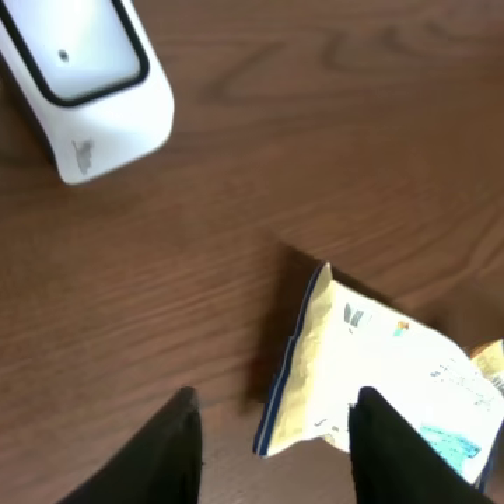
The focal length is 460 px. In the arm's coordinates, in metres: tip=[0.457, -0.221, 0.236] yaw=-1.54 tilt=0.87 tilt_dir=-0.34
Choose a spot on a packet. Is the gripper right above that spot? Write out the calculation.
Packet: at (395, 378)
Spot straight below the gripper: (130, 411)
Gap right in the image ~ 0.171 m
Gap up in the image ~ 0.023 m
Image right, in the arm's axes = (cos(yaw), sin(yaw)) = (cos(-1.54), sin(-1.54)) = (0.031, -1.000)
Image up, in the arm's axes = (-sin(yaw), cos(yaw)) = (1.000, 0.031)
Move = gap right * image right + gap up * image up = 0.171 * (0.031, -1.000) + 0.023 * (1.000, 0.031) = (0.028, -0.170) m
Target = tip + move = (0.457, -0.221) + (0.028, -0.170) = (0.485, -0.391) m
Length of the move = sqrt(0.028**2 + (-0.170)**2) = 0.172 m
Lined up (within 0.02 m)? 0.172 >= 0.02, so no
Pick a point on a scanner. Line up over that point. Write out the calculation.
Scanner: at (80, 76)
Spot straight below the gripper: (130, 411)
Gap right in the image ~ -0.060 m
Gap up in the image ~ 0.193 m
Image right, in the arm's axes = (cos(yaw), sin(yaw)) = (cos(-1.54), sin(-1.54)) = (0.031, -1.000)
Image up, in the arm's axes = (-sin(yaw), cos(yaw)) = (1.000, 0.031)
Move = gap right * image right + gap up * image up = -0.060 * (0.031, -1.000) + 0.193 * (1.000, 0.031) = (0.191, 0.066) m
Target = tip + move = (0.457, -0.221) + (0.191, 0.066) = (0.648, -0.155) m
Length of the move = sqrt(0.191**2 + 0.066**2) = 0.202 m
Lined up to begin with (within 0.02 m)? 0.202 >= 0.02, so no
